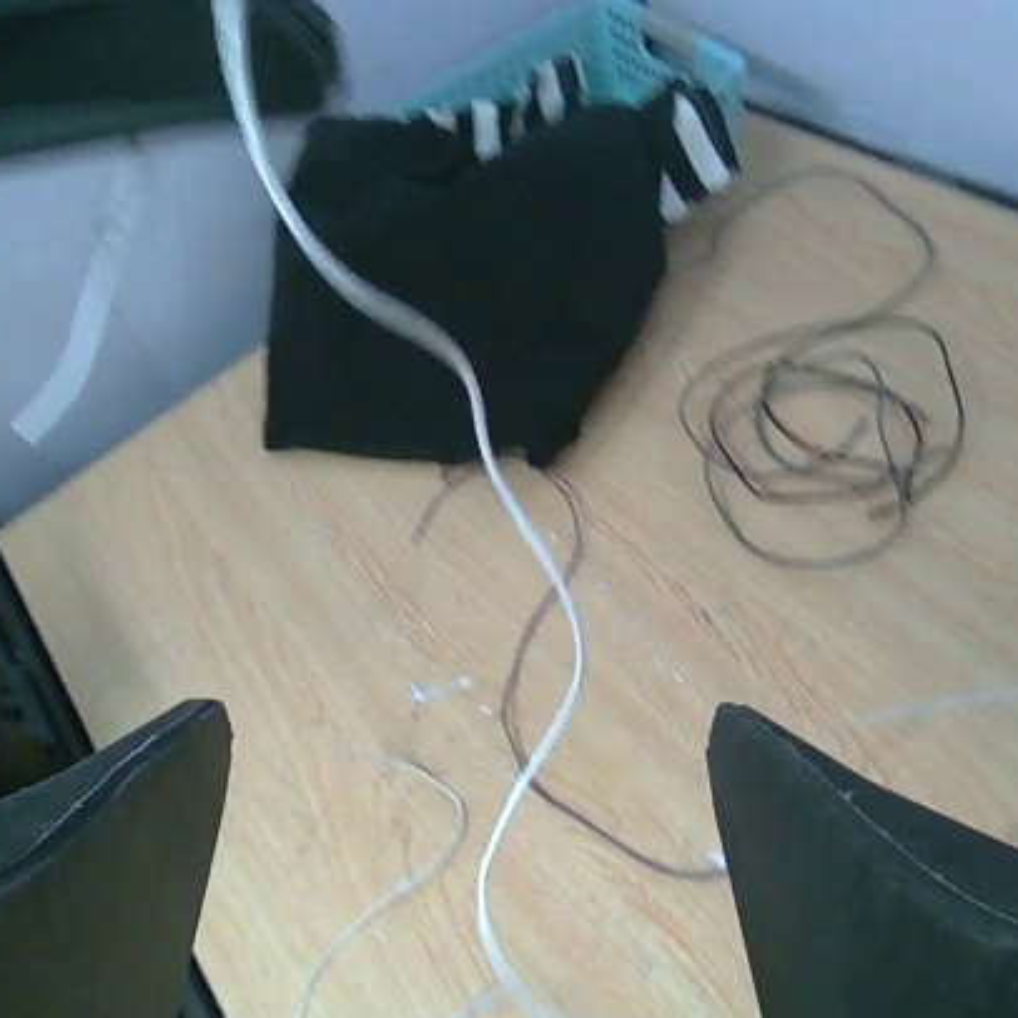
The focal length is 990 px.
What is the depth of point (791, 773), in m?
0.115
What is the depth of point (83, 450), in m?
0.867
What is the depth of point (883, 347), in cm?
63.1
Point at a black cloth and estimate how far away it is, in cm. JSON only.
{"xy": [527, 249], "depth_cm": 66.5}
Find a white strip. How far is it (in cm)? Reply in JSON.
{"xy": [36, 419], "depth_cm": 82.7}
